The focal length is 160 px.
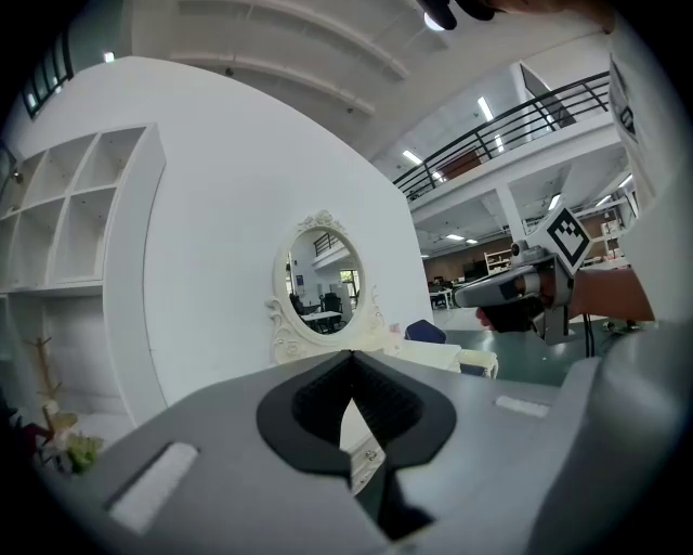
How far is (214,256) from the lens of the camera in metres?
0.556

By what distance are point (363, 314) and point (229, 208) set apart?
0.858 meters

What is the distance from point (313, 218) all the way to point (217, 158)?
1.948ft

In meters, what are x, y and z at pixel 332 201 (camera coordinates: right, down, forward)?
(-0.103, -0.455, 0.946)

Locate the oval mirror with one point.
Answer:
(323, 272)

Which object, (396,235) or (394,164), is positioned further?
(394,164)

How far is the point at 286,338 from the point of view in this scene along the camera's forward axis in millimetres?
648

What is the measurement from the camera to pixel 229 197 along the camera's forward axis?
604 mm

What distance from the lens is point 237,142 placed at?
63.3 cm

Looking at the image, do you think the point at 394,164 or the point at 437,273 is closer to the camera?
the point at 394,164

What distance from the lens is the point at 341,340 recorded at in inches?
31.25

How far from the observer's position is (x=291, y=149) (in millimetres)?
825

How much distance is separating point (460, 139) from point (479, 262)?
450.2 centimetres

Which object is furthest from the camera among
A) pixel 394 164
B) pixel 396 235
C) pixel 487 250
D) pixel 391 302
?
pixel 487 250

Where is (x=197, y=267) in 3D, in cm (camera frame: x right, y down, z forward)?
(-60.4, -3.3, 51.1)

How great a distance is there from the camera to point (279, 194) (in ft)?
2.461

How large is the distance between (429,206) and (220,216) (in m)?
3.487

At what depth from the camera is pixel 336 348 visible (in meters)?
0.772
